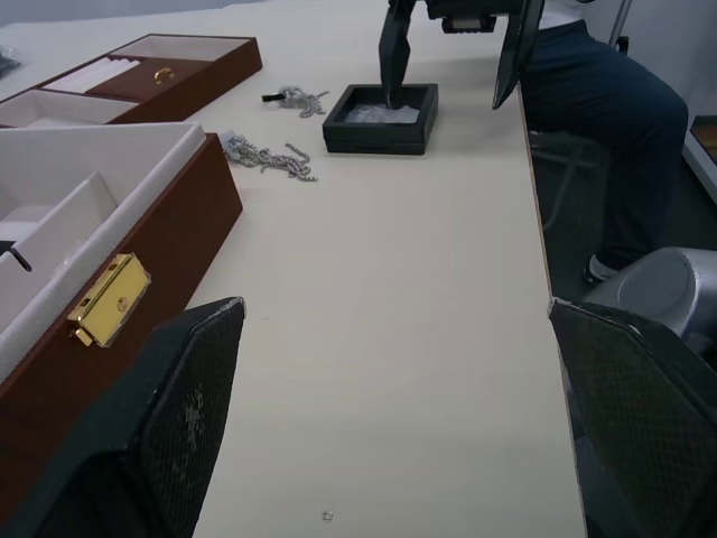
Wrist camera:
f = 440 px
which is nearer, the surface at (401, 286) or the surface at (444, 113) The surface at (401, 286), I think.
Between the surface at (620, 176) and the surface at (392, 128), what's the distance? Close to 0.831 meters.
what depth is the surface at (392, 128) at Roughly 0.280 meters from the viewpoint.
